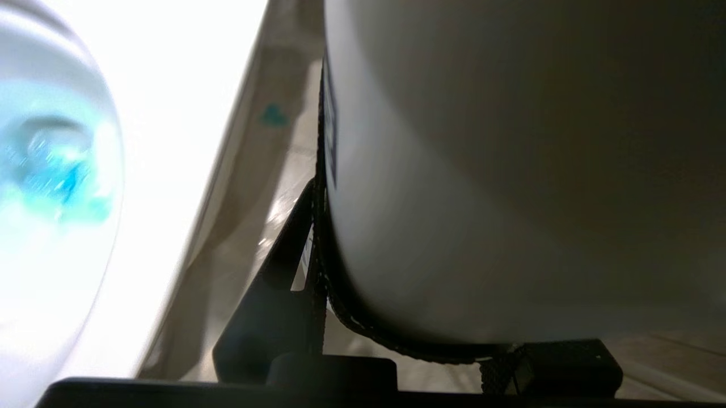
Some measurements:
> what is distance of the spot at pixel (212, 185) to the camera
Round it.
about 11 inches
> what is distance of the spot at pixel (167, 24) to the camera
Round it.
about 11 inches
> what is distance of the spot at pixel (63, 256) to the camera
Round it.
about 15 inches
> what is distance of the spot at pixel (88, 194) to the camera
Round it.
about 15 inches
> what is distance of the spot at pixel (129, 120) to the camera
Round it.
about 10 inches
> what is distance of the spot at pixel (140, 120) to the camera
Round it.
about 10 inches
